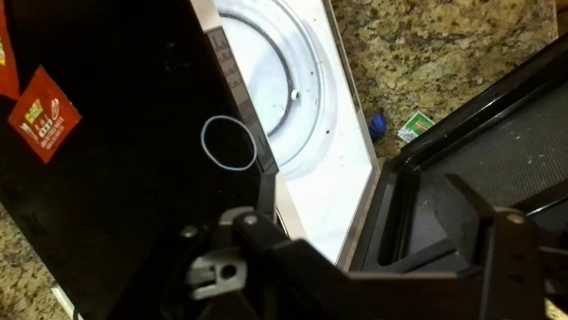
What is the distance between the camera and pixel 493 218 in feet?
0.41

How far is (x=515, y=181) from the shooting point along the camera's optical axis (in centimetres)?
27.3

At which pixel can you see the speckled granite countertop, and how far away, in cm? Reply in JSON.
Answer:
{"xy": [436, 39], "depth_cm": 42.7}

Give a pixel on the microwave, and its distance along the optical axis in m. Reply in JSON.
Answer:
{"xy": [129, 202], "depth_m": 0.304}

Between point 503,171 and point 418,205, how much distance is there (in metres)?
0.08

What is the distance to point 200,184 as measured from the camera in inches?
10.35

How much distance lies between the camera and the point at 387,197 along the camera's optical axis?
1.303 feet

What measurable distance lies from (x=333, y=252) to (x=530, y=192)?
0.17m

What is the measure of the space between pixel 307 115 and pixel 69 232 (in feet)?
0.93

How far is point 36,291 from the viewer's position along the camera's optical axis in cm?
48.3

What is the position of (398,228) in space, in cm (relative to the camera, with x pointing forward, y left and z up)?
(34.8, -10.7, -6.4)

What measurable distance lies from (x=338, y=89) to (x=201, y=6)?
25.4 centimetres

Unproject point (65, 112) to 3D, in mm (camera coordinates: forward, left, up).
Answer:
(277, 161, 35)

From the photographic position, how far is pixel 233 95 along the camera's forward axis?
22.8 cm

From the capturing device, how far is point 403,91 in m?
0.47

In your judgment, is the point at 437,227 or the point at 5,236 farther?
the point at 5,236

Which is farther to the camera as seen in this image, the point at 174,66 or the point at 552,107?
the point at 552,107

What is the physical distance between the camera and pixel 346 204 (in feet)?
1.39

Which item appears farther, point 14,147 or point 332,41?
point 332,41

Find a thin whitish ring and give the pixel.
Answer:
(229,143)
